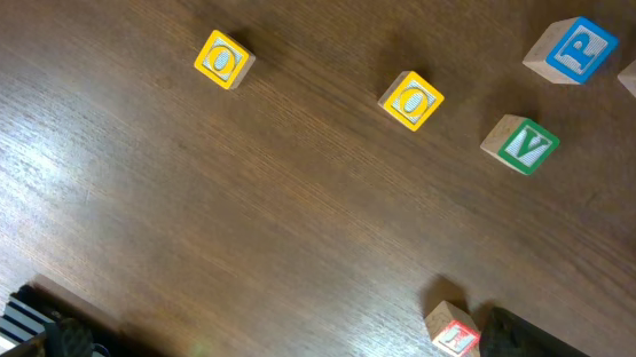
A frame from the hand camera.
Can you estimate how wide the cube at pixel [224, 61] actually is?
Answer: 3.4 cm
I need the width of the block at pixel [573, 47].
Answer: 4.0 cm
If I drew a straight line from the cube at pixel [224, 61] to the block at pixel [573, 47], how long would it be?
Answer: 22.6 cm
